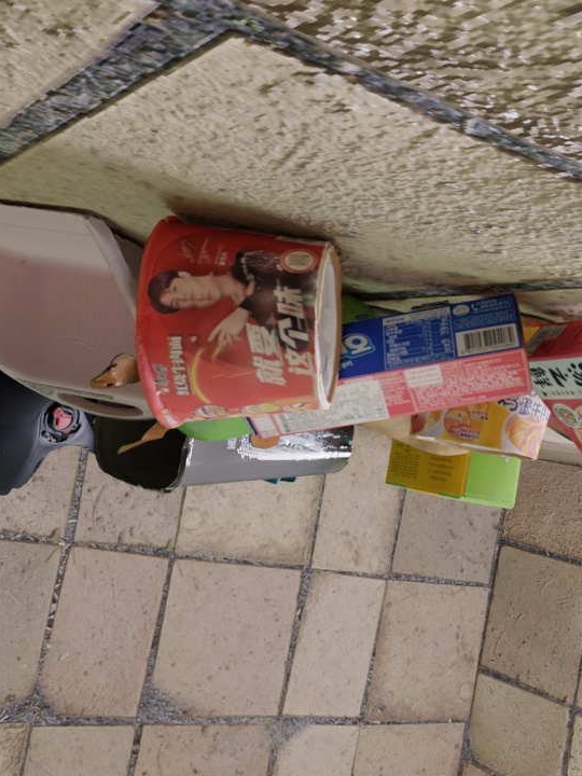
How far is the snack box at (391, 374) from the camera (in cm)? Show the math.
Edge pixels: (251, 419), (528, 370)
Actual size ≈ 20.2 cm
Size in pixels = √((528 - 251)² + (419 - 370)²) = 281 px
Focal length ≈ 990 px
Distance = focal length × actual size / size in pixels = 990 × 20.2 / 281 = 71.2 cm
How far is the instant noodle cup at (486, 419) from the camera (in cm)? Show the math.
Edge pixels: (520, 316), (520, 457)
Actual size ≈ 11.9 cm
Size in pixels = 457 - 316 = 141 px
Distance = focal length × actual size / size in pixels = 990 × 11.9 / 141 = 83.6 cm
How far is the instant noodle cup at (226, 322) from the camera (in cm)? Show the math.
Edge pixels: (170, 216), (170, 428)
Actual size ≈ 13.7 cm
Size in pixels = 428 - 216 = 212 px
Distance = focal length × actual size / size in pixels = 990 × 13.7 / 212 = 64.0 cm
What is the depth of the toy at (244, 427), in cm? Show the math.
Edge pixels: (110, 369), (361, 301)
Actual size ≈ 21.2 cm
Size in pixels = √((361 - 110)² + (369 - 301)²) = 260 px
Distance = focal length × actual size / size in pixels = 990 × 21.2 / 260 = 80.7 cm
